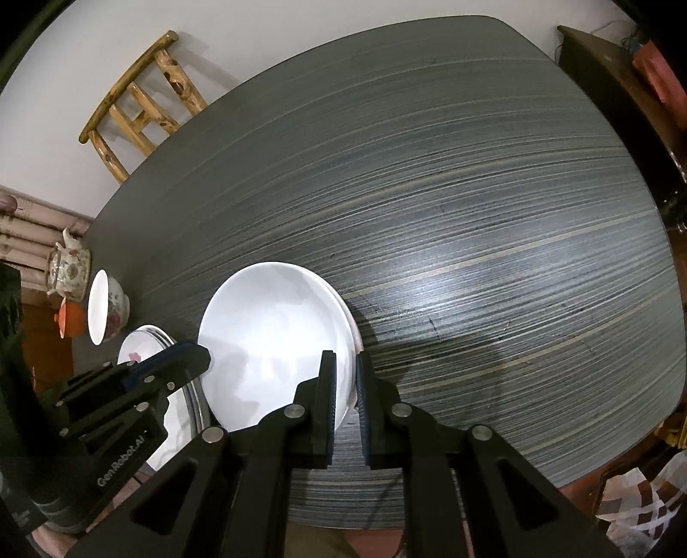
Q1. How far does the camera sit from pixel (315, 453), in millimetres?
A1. ~64 millimetres

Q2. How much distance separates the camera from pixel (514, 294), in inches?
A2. ~6 inches

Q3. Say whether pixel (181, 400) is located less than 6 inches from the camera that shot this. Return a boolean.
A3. false

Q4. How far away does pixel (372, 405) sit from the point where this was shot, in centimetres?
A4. ~8 centimetres

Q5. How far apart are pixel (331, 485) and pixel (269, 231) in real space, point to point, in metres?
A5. ~0.23 metres

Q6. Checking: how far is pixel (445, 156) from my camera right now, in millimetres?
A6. ~190 millimetres

